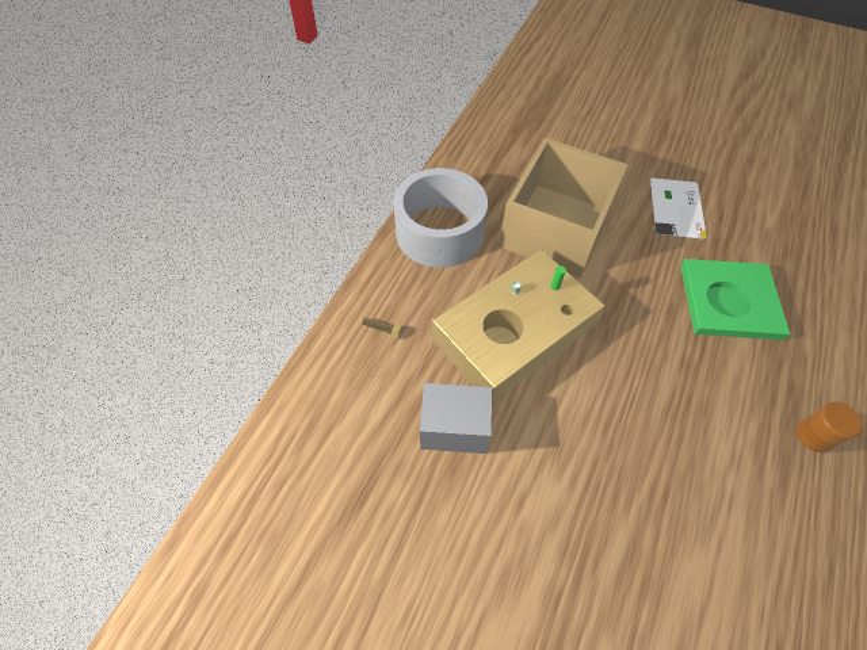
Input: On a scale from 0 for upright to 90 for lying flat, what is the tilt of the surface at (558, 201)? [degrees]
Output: 89
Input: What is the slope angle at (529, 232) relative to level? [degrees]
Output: 90
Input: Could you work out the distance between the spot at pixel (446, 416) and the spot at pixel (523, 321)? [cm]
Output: 12
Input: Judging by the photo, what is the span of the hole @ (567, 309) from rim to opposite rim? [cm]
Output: 1
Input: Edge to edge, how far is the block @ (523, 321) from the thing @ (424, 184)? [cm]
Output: 5
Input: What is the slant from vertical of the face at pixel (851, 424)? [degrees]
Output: 90
